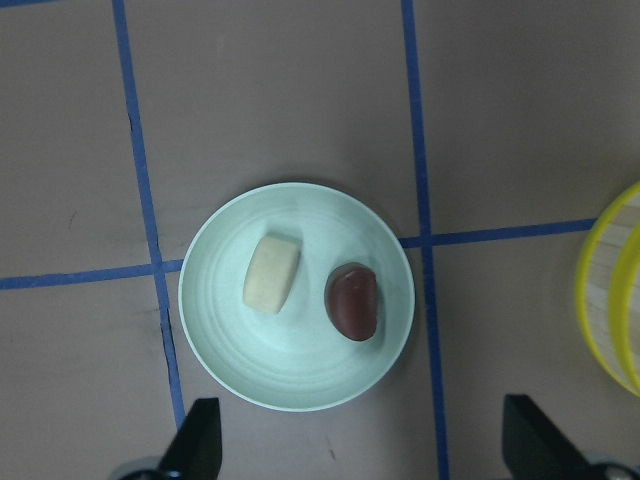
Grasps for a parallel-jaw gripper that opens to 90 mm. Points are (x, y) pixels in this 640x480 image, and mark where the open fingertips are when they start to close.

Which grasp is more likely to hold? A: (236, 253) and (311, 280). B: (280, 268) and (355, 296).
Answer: A

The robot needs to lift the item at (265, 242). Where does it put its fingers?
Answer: [[240, 261], [304, 281]]

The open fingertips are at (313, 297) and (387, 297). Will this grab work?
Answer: Yes

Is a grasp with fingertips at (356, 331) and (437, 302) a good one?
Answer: No

